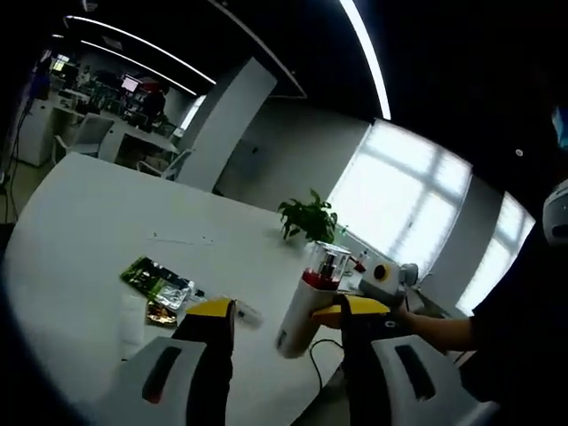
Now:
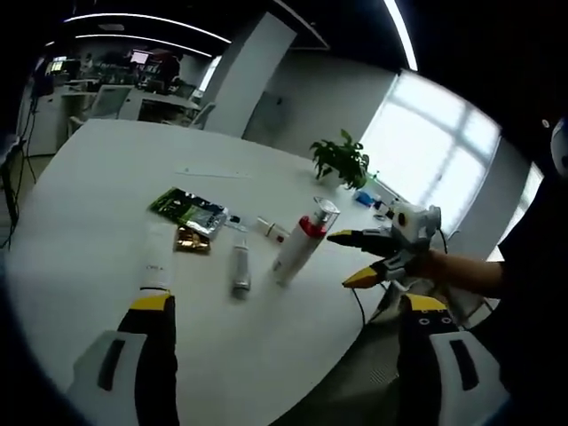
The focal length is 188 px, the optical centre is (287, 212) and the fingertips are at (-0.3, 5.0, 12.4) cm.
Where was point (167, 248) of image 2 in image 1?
[139, 322]
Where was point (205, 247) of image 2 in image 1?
[172, 322]
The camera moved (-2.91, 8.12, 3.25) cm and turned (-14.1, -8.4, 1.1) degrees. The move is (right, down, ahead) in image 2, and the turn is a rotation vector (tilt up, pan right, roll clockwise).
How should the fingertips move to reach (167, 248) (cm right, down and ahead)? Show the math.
Match in image 1: (139, 322)
Lens distortion: too large to triangulate
Depth by eye ≈ 25.5 cm
Right of the camera ≈ -19.5 cm
Down from the camera ≈ 5.8 cm
Offset = (right, down, depth) - fingertips = (-19.5, 5.8, 25.5) - (-0.3, 5.0, 12.4) = (-19.2, 0.8, 13.1) cm
Would the fingertips close on that exact spot? no
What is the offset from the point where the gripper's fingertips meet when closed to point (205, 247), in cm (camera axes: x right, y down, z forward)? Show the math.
Match in image 1: (172, 322)
Lens distortion: too large to triangulate
Depth by eye ≈ 30.5 cm
Right of the camera ≈ -14.5 cm
Down from the camera ≈ 6.1 cm
Offset = (right, down, depth) - fingertips = (-14.5, 6.1, 30.5) - (-0.3, 5.0, 12.4) = (-14.2, 1.1, 18.1) cm
Would the fingertips close on that exact spot? no
